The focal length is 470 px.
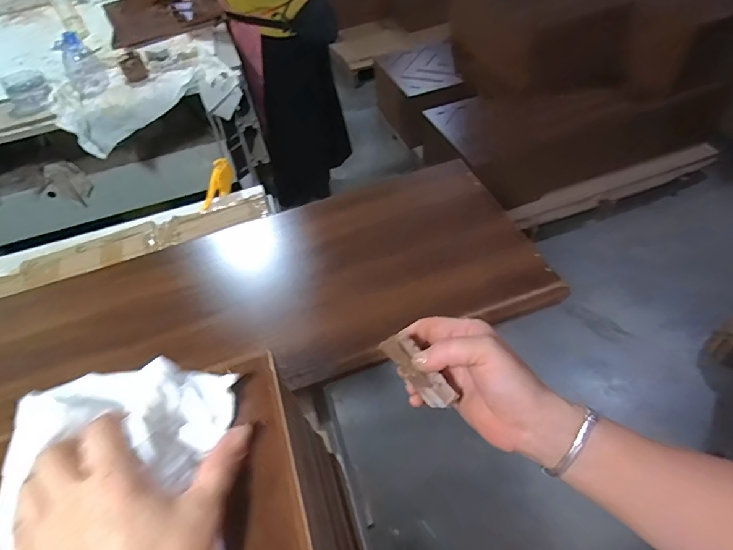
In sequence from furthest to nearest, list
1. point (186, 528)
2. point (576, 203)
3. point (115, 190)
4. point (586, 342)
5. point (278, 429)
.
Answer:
1. point (576, 203)
2. point (115, 190)
3. point (586, 342)
4. point (278, 429)
5. point (186, 528)

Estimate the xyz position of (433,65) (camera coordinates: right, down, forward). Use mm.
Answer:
(314, -982, 2199)

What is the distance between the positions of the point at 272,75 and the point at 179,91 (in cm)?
39.5

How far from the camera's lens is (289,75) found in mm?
1588

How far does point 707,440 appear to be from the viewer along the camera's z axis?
1439 millimetres

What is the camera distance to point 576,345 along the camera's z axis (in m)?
1.559

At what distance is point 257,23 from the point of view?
1402 mm

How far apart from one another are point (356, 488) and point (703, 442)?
1074 mm

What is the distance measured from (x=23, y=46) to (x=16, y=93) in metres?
0.463

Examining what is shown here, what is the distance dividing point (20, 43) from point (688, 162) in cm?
261.3

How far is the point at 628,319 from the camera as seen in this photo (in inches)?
64.63

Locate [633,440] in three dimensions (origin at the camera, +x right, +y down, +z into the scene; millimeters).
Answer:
(193, 120, 340)

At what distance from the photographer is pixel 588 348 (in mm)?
1550

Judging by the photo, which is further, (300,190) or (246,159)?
(300,190)

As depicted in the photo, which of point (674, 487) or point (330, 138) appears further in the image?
point (330, 138)

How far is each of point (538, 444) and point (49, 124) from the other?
1374 millimetres

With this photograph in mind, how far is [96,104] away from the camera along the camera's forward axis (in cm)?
122.0

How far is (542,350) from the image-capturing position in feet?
5.150

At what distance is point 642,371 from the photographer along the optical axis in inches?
59.17

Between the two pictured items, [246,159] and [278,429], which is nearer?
[278,429]

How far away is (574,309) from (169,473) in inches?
62.95

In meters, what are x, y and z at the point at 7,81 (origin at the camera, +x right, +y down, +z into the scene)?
(-0.989, -0.533, 1.293)

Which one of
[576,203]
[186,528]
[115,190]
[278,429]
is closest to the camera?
[186,528]
